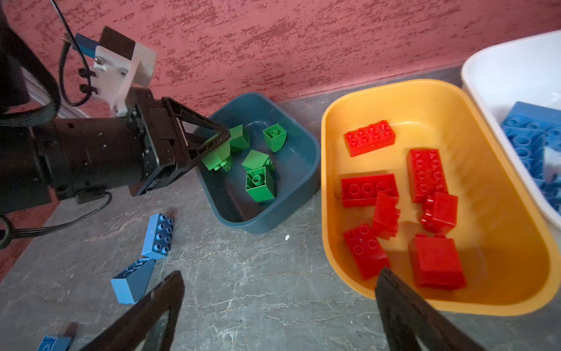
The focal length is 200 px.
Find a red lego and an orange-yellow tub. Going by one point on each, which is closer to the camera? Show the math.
Red lego: pixel (372, 137), depth ≈ 28.4 cm
Orange-yellow tub: pixel (505, 243), depth ≈ 17.4 cm
Compare the depths: 17.4 < 28.4
Answer: orange-yellow tub
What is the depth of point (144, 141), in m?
0.165
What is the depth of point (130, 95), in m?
0.161
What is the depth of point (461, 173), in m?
0.231
